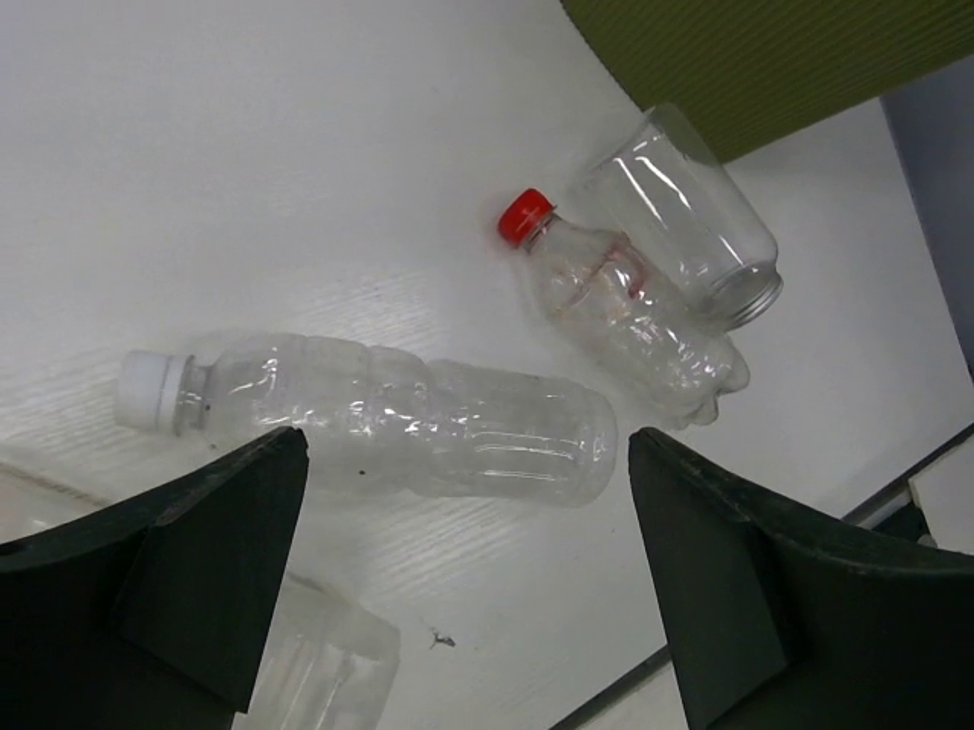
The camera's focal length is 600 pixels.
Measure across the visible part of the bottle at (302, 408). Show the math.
Real size ~ 24.8 cm
Edge pixels: (119, 377), (614, 462)
Size in the image = sqrt((614 - 119)**2 + (462 - 377)**2) = 502 px
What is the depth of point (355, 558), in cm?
28.2
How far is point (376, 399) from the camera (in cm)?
26.7
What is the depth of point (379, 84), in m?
0.32
